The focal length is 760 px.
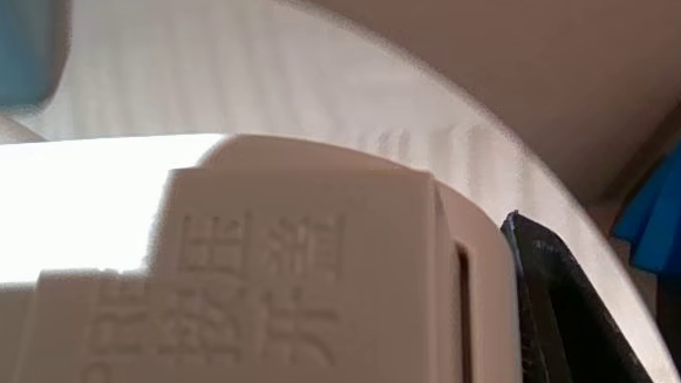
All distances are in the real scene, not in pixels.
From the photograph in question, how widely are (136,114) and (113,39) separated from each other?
0.045 m

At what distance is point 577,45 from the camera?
22.85 inches

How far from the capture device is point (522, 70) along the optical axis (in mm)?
600

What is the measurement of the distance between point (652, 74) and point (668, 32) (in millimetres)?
50

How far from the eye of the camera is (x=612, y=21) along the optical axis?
566mm

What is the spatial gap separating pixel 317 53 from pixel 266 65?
26 mm

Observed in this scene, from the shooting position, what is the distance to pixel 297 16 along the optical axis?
39.6 centimetres

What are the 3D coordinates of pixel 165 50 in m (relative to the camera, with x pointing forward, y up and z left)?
(0.380, 0.068, 0.085)

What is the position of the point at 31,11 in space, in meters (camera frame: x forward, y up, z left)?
(0.347, 0.078, 0.136)

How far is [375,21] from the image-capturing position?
0.530 metres

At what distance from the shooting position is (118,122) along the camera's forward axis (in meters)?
0.360

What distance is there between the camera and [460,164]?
362 mm

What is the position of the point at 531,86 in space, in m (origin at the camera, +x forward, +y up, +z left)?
(0.617, 0.085, -0.154)

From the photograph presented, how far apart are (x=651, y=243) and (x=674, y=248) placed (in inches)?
1.02

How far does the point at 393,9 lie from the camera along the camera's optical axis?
52.0 centimetres

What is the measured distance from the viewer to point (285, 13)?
396 millimetres

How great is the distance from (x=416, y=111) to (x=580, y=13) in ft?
0.789
